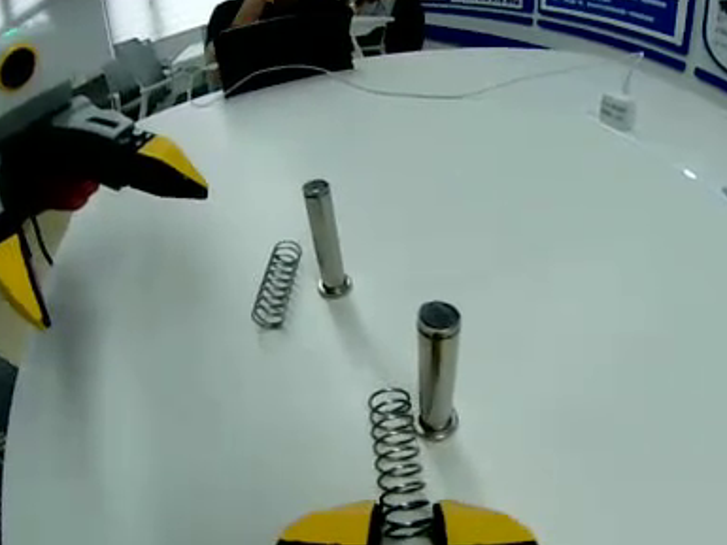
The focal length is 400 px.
(1) Distance to point (106, 87) exceeds distance to point (595, 165) by how much? Answer in a sentence.
Solution: Compared with point (595, 165), point (106, 87) is farther from the lens by 2792 mm.
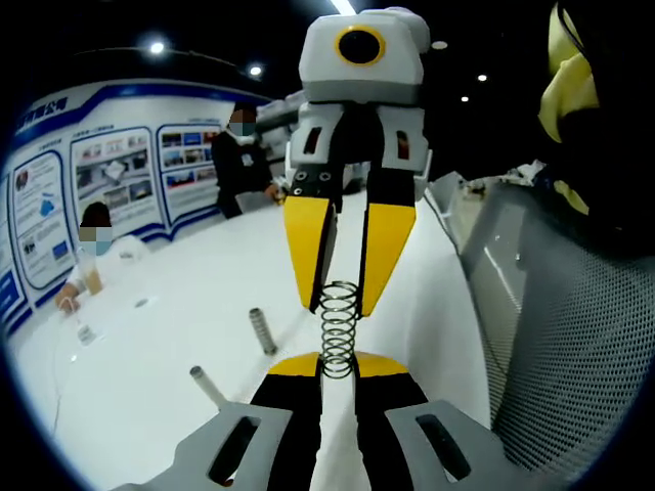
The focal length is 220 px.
(2) Distance to point (195, 228) exceeds distance to point (392, 281) by how much? Answer in a sentence.
Solution: Compared with point (392, 281), point (195, 228) is farther from the lens by 1771 mm.
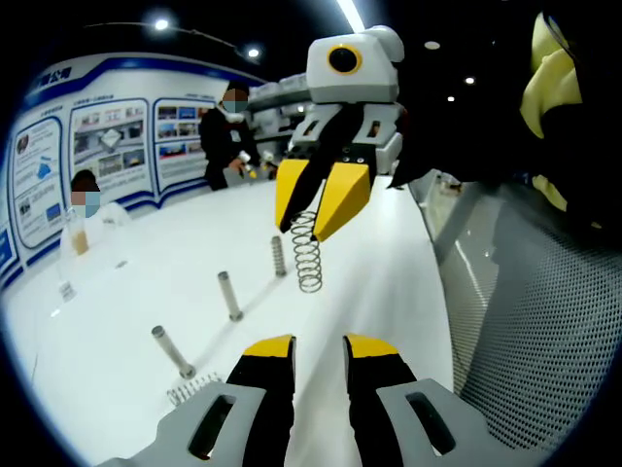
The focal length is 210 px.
(3) Distance to point (193, 191) exceeds distance to point (233, 196) by how much? Answer in a sentence.
Solution: Compared with point (233, 196), point (193, 191) is farther from the lens by 1204 mm.
